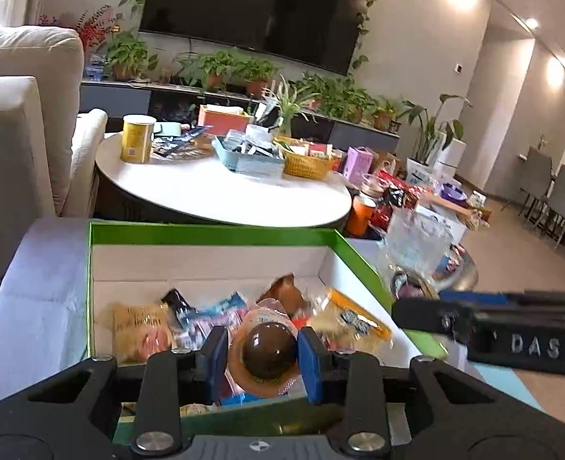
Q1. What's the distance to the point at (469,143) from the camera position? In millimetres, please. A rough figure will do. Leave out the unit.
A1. 3518

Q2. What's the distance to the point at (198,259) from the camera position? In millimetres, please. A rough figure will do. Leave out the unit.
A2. 359

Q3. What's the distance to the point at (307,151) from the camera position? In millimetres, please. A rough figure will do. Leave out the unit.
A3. 1063

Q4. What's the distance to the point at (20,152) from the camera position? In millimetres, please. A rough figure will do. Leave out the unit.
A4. 377

